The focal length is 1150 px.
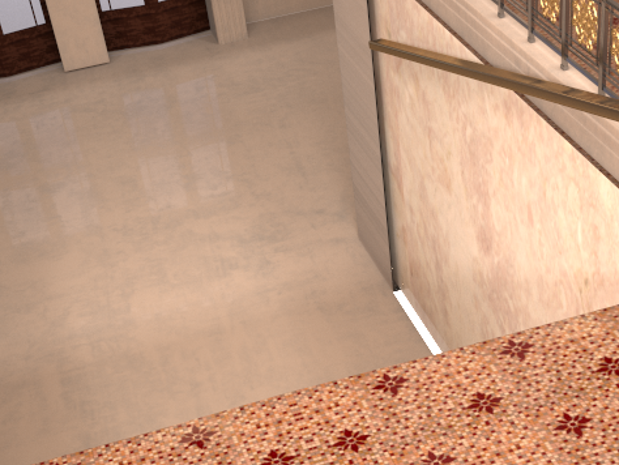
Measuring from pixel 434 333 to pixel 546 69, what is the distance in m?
3.78

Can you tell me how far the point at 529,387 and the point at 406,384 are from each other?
50cm

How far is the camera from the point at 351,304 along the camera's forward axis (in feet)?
34.9

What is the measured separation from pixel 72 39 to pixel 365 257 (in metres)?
6.55

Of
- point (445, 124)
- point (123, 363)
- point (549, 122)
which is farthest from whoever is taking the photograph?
point (123, 363)

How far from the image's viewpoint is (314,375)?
9784 millimetres

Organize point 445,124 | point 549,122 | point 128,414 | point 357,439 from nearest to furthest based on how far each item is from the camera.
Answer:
point 357,439
point 549,122
point 445,124
point 128,414

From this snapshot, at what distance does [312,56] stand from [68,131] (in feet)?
11.0

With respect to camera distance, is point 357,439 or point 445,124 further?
point 445,124

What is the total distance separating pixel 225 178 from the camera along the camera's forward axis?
13088mm

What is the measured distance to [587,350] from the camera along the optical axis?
4.78 metres

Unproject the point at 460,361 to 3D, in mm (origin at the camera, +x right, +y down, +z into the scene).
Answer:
(636, 537, 4827)

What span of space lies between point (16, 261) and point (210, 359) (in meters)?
2.96

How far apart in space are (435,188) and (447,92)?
991 mm

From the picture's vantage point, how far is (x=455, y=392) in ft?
15.2

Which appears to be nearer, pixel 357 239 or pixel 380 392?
pixel 380 392

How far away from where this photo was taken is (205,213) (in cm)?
1245

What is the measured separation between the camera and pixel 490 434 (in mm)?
4400

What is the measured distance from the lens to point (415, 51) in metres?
8.11

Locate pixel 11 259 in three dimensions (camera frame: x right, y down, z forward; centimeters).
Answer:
(-307, 29, 1211)

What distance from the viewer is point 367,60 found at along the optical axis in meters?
9.77

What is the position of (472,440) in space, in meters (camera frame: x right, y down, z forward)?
(0.63, 0.80, 4.38)

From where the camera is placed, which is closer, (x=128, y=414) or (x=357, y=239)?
(x=128, y=414)
